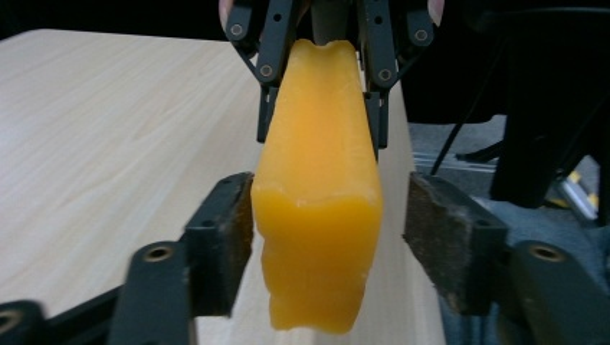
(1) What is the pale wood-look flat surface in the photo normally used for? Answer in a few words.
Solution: Putting or working on things.
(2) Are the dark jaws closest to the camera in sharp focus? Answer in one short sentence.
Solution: No, the jaws closest to the camera look blurry.
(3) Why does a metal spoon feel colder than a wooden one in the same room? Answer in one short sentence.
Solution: Metal conducts heat away from your hand faster than wood does.
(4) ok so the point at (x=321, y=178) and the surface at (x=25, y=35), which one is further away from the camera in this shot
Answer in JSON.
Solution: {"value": "surface at (x=25, y=35)"}
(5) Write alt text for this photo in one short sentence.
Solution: A yellow-orange object is held up by a dark gripper, with another gripper's dark jaws on either side in the foreground.
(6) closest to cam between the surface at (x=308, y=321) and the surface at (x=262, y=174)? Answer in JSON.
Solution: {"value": "surface at (x=262, y=174)"}
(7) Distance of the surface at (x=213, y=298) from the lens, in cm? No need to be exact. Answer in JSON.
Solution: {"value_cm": 7}
